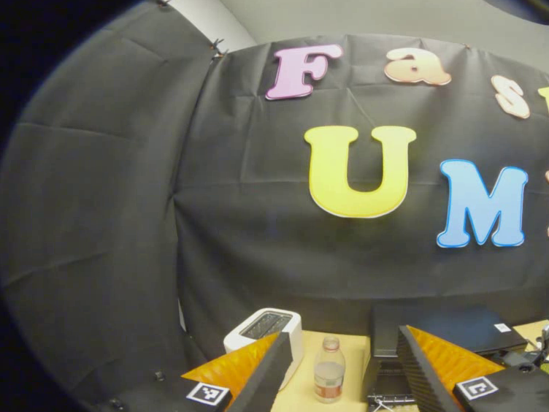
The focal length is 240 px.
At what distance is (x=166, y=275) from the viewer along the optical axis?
79.9 centimetres

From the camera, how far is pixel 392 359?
0.30m

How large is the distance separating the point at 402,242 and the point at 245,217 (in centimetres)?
53.4

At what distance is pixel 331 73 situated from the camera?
756 mm

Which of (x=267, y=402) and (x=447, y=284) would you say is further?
(x=447, y=284)

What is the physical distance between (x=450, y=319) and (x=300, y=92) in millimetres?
977

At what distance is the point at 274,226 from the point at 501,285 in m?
0.84

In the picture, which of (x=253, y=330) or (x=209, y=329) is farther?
(x=209, y=329)

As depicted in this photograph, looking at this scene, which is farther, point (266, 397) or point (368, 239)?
point (368, 239)

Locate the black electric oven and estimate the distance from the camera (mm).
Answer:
(445,324), 360 mm

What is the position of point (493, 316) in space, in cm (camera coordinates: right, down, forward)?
(52.4, 30.9, 32.1)

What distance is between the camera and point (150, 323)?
2.242ft

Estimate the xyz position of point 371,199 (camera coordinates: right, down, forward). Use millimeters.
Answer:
(295, -28, 674)

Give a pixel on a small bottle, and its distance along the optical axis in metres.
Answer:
(329,380), 0.332 metres

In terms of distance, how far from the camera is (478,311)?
0.37 meters

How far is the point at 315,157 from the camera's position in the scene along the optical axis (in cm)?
74.7

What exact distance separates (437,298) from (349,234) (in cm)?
39.8

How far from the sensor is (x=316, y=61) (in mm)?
790

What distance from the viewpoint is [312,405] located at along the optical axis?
0.34m

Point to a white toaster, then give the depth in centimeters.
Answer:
[263, 325], 51.5 centimeters
